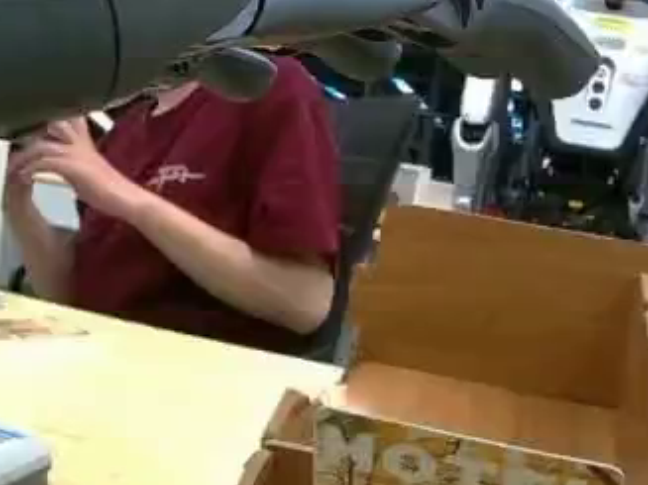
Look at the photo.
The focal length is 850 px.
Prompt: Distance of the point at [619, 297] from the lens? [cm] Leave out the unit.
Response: 29.7

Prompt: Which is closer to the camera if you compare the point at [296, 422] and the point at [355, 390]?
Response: point at [296, 422]

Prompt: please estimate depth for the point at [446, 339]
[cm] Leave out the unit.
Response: 31.1

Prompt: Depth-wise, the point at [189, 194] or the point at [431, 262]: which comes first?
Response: point at [431, 262]

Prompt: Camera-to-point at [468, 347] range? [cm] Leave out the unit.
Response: 30.9

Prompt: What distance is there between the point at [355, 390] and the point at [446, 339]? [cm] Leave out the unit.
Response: 4.0

